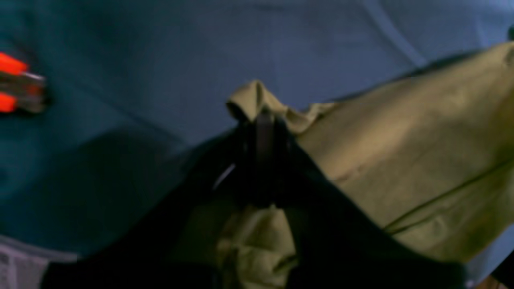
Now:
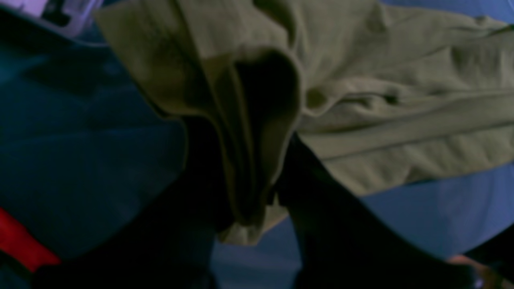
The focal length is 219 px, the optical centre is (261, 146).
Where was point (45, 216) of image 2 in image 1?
out of view
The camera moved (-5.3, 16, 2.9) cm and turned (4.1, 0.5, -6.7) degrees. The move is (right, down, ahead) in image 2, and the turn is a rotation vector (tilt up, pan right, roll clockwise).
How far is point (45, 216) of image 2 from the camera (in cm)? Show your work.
Same point in image 1: out of view, so can't triangulate
Estimated depth ≈ 12.9 cm
